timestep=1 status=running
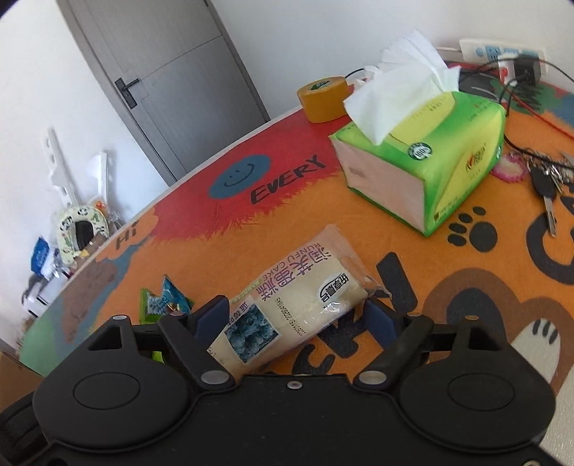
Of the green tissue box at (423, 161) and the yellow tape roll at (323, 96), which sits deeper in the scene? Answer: The yellow tape roll
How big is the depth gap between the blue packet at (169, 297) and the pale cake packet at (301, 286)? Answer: Roughly 6.2 centimetres
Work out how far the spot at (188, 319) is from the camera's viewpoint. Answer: Roughly 10.3 centimetres
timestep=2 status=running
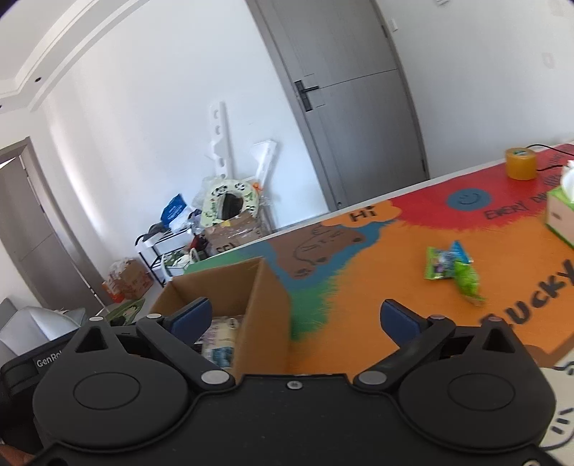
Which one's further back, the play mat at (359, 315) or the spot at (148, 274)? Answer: The spot at (148, 274)
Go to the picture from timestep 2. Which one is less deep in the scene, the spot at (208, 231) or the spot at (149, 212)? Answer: The spot at (208, 231)
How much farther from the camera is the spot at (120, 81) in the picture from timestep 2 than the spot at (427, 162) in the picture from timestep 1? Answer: 137.7 centimetres
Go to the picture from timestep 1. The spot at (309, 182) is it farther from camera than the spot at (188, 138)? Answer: No
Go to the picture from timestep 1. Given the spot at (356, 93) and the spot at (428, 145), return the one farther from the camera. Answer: The spot at (356, 93)
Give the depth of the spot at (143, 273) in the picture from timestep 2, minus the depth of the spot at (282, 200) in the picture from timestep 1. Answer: 201.2 centimetres
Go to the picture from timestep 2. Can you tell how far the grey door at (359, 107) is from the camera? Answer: Roughly 168.5 centimetres
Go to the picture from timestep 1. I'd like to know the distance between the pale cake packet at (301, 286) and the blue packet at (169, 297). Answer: Roughly 12.4 centimetres
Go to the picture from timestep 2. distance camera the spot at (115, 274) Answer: Roughly 209.5 centimetres
